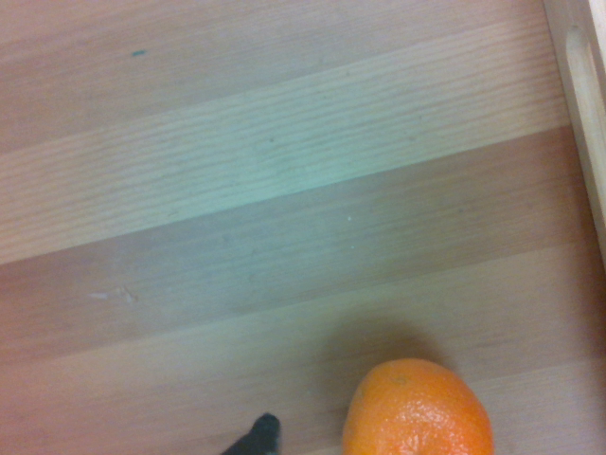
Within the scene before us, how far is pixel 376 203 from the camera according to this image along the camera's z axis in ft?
0.729

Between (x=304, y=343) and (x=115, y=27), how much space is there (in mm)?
146

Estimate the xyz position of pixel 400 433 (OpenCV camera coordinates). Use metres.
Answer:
(0.030, 0.065, 0.179)

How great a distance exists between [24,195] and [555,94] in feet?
0.687

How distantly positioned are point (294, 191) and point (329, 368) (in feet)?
0.229

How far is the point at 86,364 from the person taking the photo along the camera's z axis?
23.1cm

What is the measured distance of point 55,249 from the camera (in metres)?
0.232

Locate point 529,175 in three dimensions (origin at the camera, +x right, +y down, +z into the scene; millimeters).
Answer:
(85, -17, 217)

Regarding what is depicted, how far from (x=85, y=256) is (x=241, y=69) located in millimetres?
97

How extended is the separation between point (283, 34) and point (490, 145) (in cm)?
9.1

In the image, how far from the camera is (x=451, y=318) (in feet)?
0.719

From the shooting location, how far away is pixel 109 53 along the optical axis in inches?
9.10

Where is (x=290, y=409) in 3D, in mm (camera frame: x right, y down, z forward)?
(-5, 73, 223)

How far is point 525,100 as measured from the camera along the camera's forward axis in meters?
0.217

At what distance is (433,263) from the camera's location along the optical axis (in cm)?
22.0

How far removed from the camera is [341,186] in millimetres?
222

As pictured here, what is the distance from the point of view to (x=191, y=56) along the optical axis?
23.1 centimetres

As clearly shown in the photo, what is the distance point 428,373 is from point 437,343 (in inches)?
1.19
